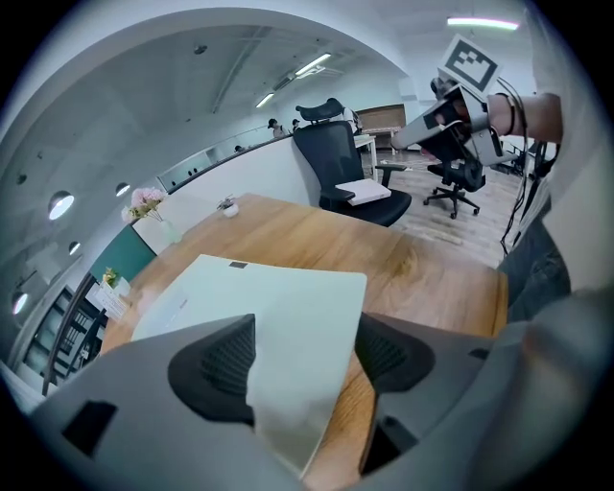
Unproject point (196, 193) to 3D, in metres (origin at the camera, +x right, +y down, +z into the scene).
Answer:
(-0.542, -0.256, 0.591)

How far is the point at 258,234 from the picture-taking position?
1.219ft

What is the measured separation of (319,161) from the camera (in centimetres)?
91.1

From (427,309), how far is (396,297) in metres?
0.041

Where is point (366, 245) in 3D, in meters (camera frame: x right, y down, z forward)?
(0.105, 0.002, 0.239)

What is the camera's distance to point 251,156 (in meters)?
0.711

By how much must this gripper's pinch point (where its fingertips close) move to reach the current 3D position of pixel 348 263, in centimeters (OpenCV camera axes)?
(6.0, -2.4, 11.4)

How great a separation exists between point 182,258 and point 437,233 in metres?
1.878

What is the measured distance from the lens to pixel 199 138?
338.1cm

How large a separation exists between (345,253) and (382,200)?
2.784 ft

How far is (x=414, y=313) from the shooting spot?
0.451ft

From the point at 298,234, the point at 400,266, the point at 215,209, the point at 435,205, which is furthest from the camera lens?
the point at 435,205

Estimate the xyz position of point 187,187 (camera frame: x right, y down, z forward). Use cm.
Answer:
(-56.8, -27.6, 55.2)

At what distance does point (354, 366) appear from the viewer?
4.66 inches

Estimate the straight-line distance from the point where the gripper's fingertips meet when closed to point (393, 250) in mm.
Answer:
175

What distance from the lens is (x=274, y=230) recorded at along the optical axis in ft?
1.187

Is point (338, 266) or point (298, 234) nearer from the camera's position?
point (338, 266)

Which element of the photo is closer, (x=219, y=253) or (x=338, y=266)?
(x=338, y=266)

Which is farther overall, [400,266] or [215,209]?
[215,209]

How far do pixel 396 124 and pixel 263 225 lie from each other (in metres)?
5.070

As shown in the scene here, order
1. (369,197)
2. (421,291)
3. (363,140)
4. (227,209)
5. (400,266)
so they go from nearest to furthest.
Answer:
(421,291) < (400,266) < (227,209) < (369,197) < (363,140)

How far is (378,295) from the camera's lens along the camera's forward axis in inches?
6.68

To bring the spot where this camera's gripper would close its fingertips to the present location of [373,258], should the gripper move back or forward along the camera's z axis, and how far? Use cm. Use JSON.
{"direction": "forward", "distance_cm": 10.5}

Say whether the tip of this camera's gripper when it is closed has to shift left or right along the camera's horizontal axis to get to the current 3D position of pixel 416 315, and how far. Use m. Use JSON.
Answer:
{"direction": "right", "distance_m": 0.121}

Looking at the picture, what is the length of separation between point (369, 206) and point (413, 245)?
0.751 metres

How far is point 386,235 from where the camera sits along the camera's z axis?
0.244 meters

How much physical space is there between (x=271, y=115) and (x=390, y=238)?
6.570 meters
